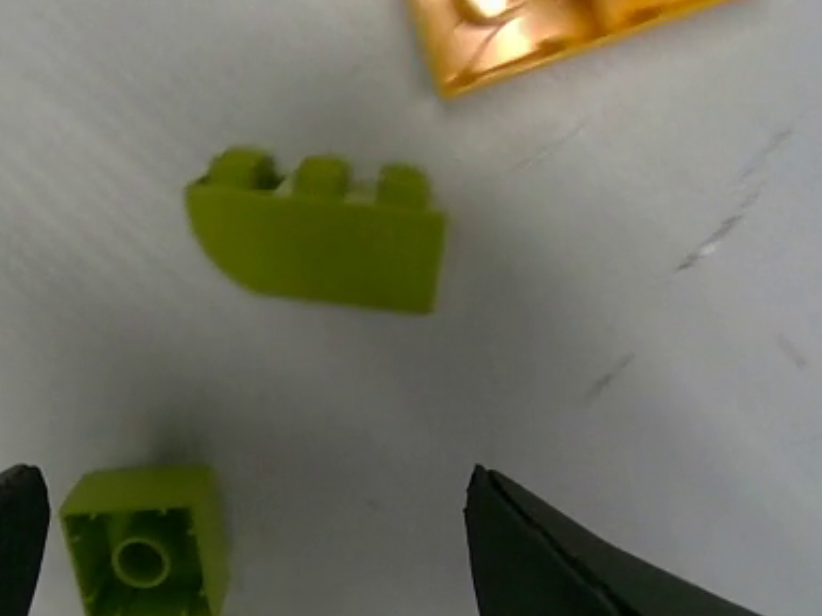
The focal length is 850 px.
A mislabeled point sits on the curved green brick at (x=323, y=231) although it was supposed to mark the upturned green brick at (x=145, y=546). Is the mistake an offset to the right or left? right
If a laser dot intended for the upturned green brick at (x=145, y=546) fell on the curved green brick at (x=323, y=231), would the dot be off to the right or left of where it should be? right
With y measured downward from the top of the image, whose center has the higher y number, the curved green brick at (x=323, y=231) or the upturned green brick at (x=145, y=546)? the upturned green brick
